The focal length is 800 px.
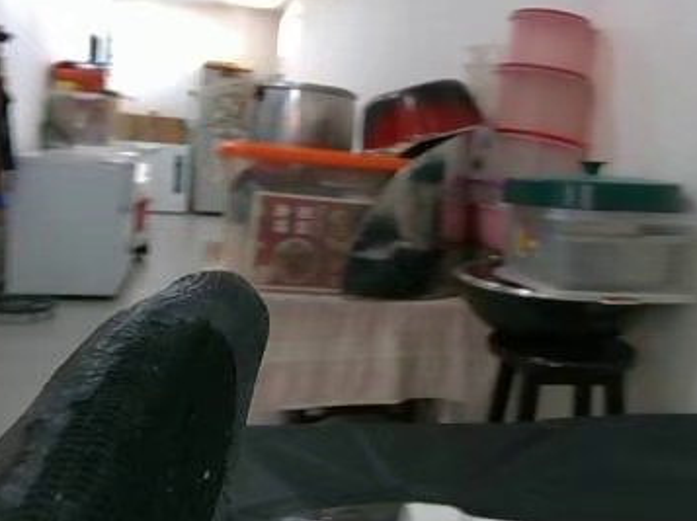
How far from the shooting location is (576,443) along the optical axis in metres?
0.862

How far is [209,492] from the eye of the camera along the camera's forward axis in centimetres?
8.4

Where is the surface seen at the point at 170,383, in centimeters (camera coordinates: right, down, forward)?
(-1.6, 1.1, 7.7)

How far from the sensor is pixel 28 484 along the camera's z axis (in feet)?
0.215

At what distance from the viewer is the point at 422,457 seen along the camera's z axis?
32.84 inches

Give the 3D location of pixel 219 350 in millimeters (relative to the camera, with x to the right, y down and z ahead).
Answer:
(-13, 9, 87)

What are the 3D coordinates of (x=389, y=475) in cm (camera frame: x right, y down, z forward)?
(4.2, 21.1, 80.0)

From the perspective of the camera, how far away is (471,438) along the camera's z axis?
2.882 ft

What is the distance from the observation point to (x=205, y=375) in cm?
8.4

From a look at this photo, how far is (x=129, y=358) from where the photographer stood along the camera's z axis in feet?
0.251

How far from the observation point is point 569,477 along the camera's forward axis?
80.0 cm

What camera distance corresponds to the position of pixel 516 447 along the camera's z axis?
858mm
